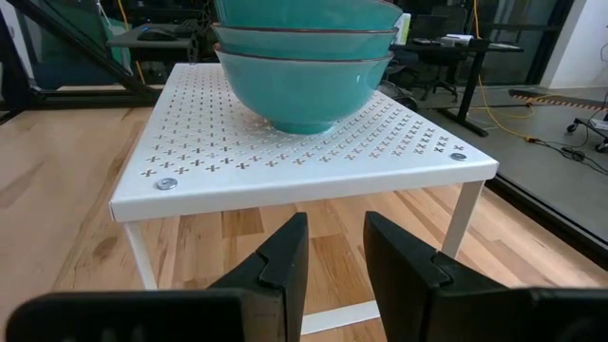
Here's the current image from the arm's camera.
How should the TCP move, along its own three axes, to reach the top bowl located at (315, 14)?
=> left 8 millimeters, up 76 millimeters, forward 74 millimeters
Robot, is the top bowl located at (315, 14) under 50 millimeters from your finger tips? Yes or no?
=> no
